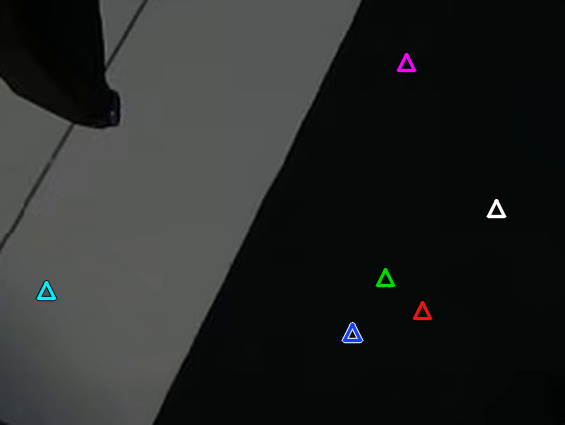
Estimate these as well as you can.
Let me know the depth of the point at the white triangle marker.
About 56.4 cm

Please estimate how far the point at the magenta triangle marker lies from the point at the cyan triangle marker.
About 30.6 cm

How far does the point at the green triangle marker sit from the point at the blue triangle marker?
About 4.2 cm

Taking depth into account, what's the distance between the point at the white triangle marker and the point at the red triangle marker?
About 8.5 cm

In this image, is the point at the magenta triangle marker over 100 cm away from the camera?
No

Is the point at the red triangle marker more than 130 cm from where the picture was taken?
No

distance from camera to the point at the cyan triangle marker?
About 61.4 cm

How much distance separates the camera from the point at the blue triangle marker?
About 55.4 cm

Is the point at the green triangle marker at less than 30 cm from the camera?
No

